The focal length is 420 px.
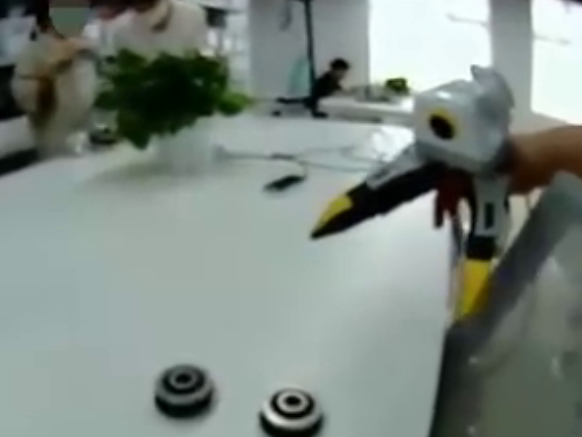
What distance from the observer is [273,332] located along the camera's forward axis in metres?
0.365

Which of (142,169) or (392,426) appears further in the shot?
(142,169)

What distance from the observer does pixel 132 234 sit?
57.8 cm

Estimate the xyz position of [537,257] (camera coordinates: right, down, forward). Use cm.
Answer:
(21.6, 2.2, 31.4)

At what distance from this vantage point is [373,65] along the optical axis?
4.638m

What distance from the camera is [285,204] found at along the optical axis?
2.350 feet

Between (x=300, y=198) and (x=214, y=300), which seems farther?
(x=300, y=198)

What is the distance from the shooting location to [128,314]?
1.235 feet

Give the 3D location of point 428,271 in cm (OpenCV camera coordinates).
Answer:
(17.3, 5.9, 49.8)

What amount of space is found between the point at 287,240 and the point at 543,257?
0.343 metres

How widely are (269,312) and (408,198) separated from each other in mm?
169

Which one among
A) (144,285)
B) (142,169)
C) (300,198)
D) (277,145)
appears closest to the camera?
(144,285)

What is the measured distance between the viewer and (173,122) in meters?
0.876

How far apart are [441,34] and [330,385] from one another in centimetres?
484.5

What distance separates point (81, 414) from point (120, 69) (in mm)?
828

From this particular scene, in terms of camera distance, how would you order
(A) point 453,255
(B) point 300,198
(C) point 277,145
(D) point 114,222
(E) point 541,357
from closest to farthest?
(E) point 541,357 → (A) point 453,255 → (D) point 114,222 → (B) point 300,198 → (C) point 277,145

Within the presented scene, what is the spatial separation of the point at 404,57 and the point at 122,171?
14.066 feet

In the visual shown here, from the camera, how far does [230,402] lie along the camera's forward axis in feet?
0.909

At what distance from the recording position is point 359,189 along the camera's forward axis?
0.364 m

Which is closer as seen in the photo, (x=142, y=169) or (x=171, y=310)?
(x=171, y=310)

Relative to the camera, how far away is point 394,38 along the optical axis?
447.6 centimetres

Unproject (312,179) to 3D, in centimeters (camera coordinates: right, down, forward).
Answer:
(4.8, -8.4, 89.5)

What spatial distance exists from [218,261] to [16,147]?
2450mm
